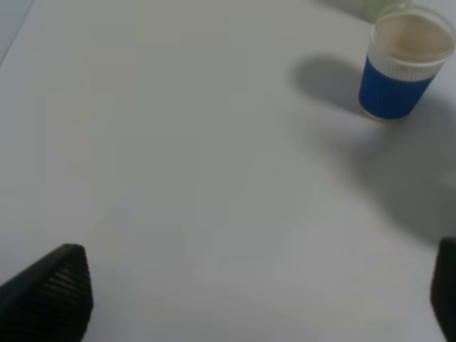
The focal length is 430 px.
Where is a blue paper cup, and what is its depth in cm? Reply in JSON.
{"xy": [412, 38], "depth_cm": 43.5}
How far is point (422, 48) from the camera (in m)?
0.430
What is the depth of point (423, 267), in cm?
38.1
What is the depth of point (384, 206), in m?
0.424
